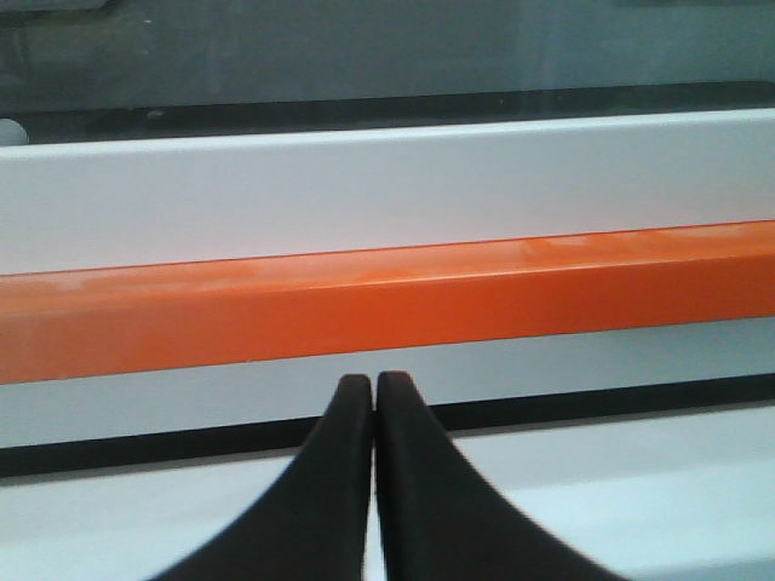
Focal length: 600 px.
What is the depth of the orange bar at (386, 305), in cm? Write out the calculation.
Physical span: about 3.0 cm
Endpoints: (383, 250), (390, 348)
Span in the image = sqrt((390 - 383)^2 + (348 - 250)^2) = 98 px
Distance = focal length * physical span / span in the image = 600 * 3.0 / 98 = 18.4 cm
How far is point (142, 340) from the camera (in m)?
0.165
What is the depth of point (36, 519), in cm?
18.9
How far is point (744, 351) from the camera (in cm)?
21.5
